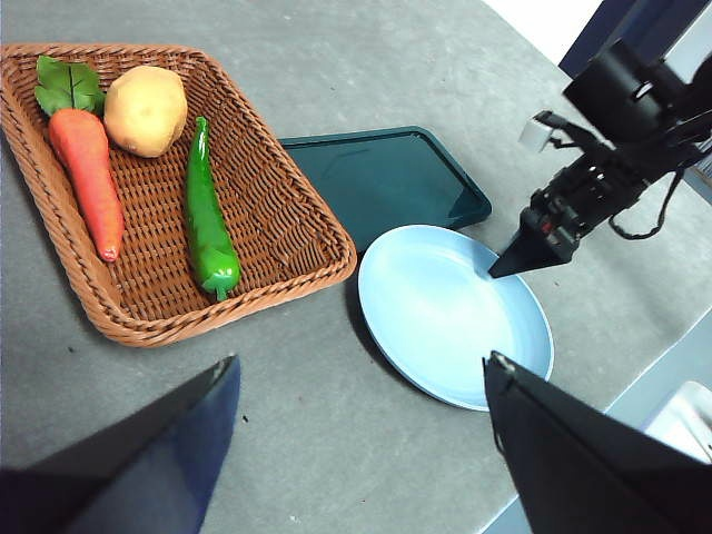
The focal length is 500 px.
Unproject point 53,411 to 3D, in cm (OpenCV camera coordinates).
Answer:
(-18.8, 8.7, 30.8)

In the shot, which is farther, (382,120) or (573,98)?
(382,120)

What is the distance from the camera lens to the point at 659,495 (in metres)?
0.069

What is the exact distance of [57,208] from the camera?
12.71 inches

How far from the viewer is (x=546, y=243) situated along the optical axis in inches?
18.46

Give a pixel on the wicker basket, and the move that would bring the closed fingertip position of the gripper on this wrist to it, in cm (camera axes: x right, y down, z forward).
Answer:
[324, 268], offset (-3.0, -2.6, 24.4)

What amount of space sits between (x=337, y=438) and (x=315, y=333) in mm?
88

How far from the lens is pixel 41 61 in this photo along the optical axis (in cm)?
39.1

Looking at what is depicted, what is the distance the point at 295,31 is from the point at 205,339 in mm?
514

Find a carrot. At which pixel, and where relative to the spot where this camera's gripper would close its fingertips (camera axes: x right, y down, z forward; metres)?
[83, 179], offset (-0.205, -0.091, 0.240)

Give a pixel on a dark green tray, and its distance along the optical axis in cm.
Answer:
(384, 179), 57.8 cm

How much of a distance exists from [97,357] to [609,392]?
458 millimetres

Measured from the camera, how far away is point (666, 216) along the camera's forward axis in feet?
2.626

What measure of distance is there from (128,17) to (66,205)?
13.95 inches

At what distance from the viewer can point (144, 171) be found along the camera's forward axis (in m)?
0.436

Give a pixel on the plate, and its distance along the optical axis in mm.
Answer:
[456, 317], 487 mm

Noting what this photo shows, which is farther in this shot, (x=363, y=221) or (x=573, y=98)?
(x=363, y=221)

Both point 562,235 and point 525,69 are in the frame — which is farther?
point 525,69

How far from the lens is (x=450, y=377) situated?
43.2 cm

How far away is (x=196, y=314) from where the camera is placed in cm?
31.1

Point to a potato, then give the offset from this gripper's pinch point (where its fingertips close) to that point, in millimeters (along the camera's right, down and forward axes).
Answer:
[146,108], offset (-176, -155, 277)

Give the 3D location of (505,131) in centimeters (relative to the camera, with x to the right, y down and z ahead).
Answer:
(21.4, -20.7, 77.0)

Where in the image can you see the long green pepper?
[208,213]
